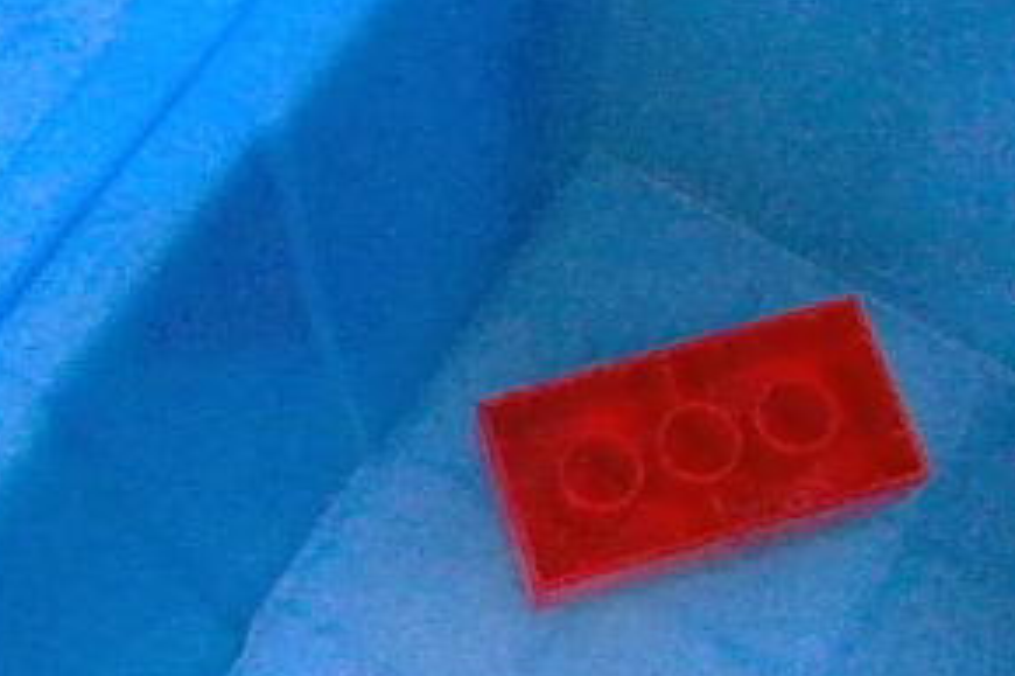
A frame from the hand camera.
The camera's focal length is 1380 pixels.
Prompt: Any idea how wide the red lego is?
A) 1.9 centimetres B) 1.0 centimetres C) 3.3 centimetres D) 5.8 centimetres
Response: C

Prompt: How long is the red lego, as best you can tell?
A) 28.5 centimetres B) 6.5 centimetres C) 13.6 centimetres D) 59.8 centimetres
Response: B

